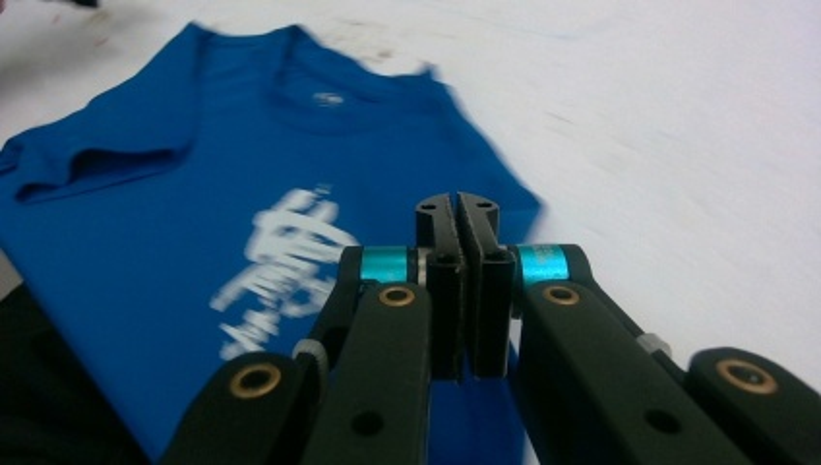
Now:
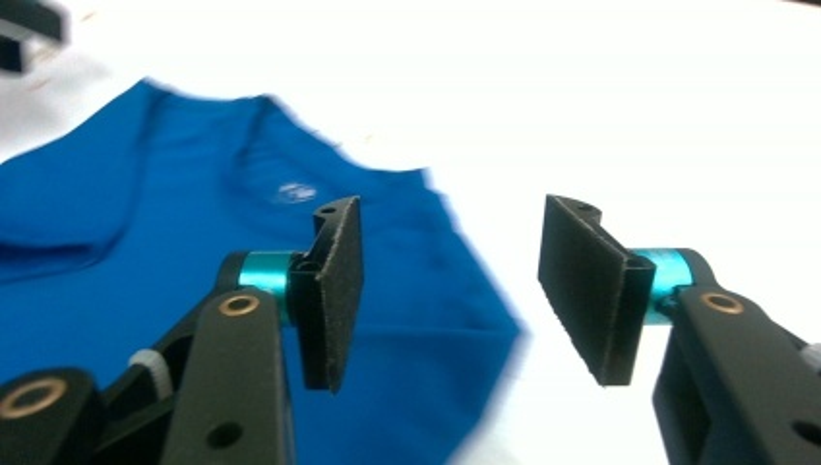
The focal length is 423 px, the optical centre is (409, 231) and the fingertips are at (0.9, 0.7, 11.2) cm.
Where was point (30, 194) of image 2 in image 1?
[117, 121]
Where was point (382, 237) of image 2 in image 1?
[400, 125]
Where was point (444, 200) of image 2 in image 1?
[450, 90]
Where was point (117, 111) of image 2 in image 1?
[173, 52]
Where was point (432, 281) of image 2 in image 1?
[443, 151]
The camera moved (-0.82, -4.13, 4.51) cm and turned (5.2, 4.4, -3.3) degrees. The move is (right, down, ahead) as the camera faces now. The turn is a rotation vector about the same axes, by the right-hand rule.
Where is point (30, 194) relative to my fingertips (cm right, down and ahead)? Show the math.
Same point in image 1: (117, 121)
Lens distortion: small
Corrected for the turn = (117, 121) rotated by (-5.2, -4.4, 3.3) degrees = (80, 138)
Parallax in y = 138 - 194 = -56 px
Pixels from centre = 138 - 231 = -93 px
Depth = (focal length · move down - pixels from centre · move ahead) / parallax = (423 · (-4.13) - (-93) · 4.51) / (-56) = (-1746.99 - (-419.43)) / (-56) = -1327.56 / (-56) = 23.7 cm
Right of the camera ≈ -21.5 cm
Down from the camera ≈ -2.1 cm
Offset = (right, down, depth) - fingertips = (-21.5, -2.1, 23.7) - (0.9, 0.7, 11.2) = (-22.4, -2.8, 12.5) cm
Is that point where the fingertips would close? no
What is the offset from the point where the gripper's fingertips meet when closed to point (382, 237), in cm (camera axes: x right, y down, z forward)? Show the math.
Same point in image 1: (400, 125)
Lens distortion: small
Corrected for the turn = (400, 125) rotated by (-5.2, -4.4, 3.3) degrees = (373, 163)
Parallax in y = 163 - 237 = -74 px
Pixels from centre = 163 - 231 = -68 px
Depth = (focal length · move down - pixels from centre · move ahead) / parallax = (423 · (-4.13) - (-68) · 4.51) / (-74) = (-1746.99 - (-306.68)) / (-74) = -1440.31 / (-74) = 19.5 cm
Right of the camera = (x - centre x) · depth / focal length = (382 - 409) · 19.5 / 423 = -1.2 cm
Down from the camera = (y - centre y) · depth / focal length = (237 - 231) · 19.5 / 423 = 0.3 cm
Offset = (right, down, depth) - fingertips = (-1.2, 0.3, 19.5) - (0.9, 0.7, 11.2) = (-2.1, -0.4, 8.3) cm
Is that point where the fingertips would close? no
